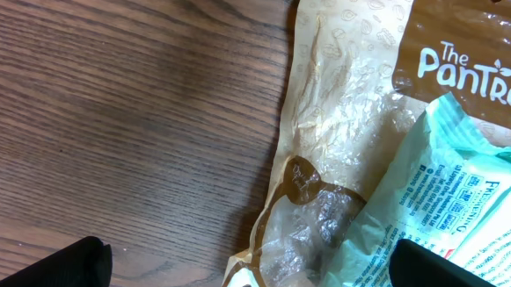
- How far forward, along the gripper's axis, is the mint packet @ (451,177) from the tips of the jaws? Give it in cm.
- 0.5 cm.
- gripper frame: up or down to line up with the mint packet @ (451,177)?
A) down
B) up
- B) up
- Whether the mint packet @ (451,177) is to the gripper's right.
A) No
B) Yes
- B) Yes
